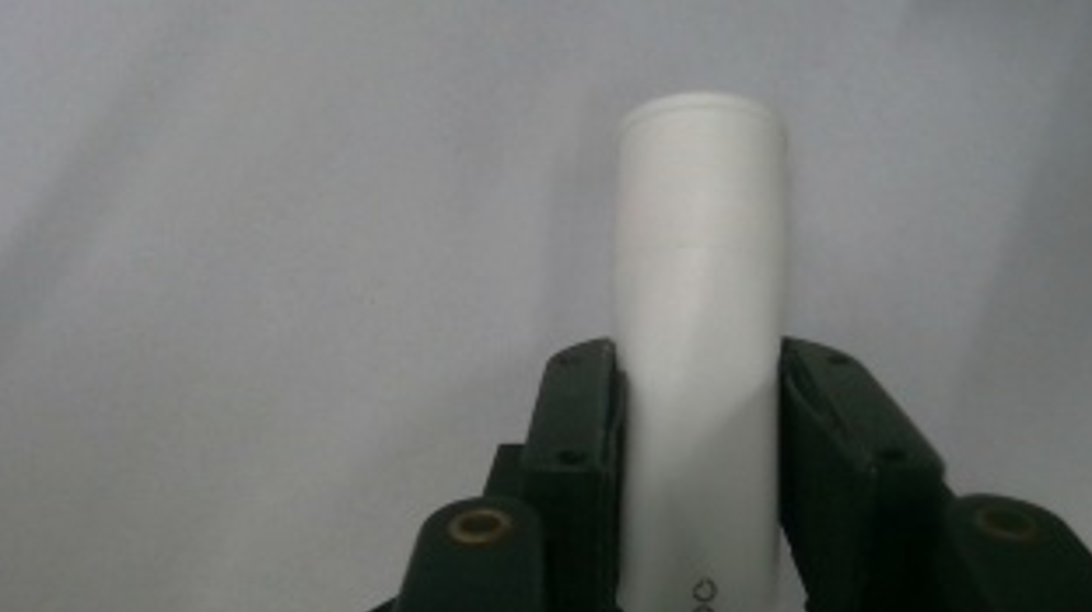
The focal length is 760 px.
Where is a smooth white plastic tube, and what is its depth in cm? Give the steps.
Location: (701, 225)
Opposite edges: (628, 436), (775, 438)
Span in pixels = sqrt((775 - 628)**2 + (438 - 436)**2) = 147 px
Physical span ~ 1.6 cm
Depth = focal length * physical span / span in pixels = 760 * 1.6 / 147 = 8.3 cm
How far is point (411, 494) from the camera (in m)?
0.109
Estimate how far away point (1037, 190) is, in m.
0.122
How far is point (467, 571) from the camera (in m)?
0.063
